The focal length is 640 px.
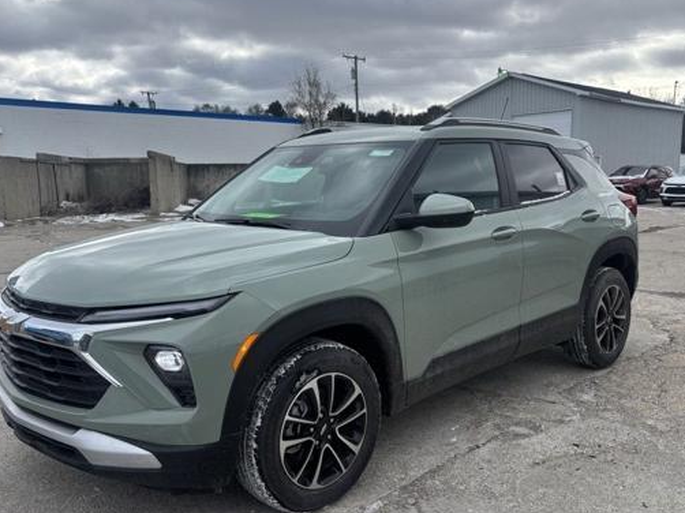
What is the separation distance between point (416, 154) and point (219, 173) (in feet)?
72.5

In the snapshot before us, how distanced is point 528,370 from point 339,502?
249 centimetres

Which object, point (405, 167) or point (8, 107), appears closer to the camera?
point (405, 167)

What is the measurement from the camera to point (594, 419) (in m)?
4.11

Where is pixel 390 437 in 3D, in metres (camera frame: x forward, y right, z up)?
(3.87, 0.29, -1.10)

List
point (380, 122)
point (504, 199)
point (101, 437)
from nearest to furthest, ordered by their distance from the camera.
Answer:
1. point (101, 437)
2. point (504, 199)
3. point (380, 122)

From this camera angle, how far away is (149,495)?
3.22 metres

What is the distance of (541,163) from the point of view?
460 cm

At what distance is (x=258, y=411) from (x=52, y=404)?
882mm

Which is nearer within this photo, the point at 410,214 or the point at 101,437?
the point at 101,437

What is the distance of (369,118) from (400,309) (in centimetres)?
5978

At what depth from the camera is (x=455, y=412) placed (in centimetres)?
425

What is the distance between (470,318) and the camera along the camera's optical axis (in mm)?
3707

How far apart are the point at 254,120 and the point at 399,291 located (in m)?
36.0

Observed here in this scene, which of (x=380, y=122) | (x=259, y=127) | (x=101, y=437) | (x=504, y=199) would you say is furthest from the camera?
(x=380, y=122)

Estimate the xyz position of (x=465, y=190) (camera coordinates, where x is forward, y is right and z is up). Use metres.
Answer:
(3.90, 0.75, 0.40)

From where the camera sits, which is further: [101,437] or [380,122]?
[380,122]

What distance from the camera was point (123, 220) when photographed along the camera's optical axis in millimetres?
19344

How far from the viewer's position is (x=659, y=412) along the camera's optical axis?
4.21m

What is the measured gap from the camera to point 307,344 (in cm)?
293

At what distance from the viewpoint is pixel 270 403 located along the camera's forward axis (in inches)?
108

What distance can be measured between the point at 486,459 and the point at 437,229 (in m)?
1.32

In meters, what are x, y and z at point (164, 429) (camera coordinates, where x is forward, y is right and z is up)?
(2.52, -0.70, -0.68)
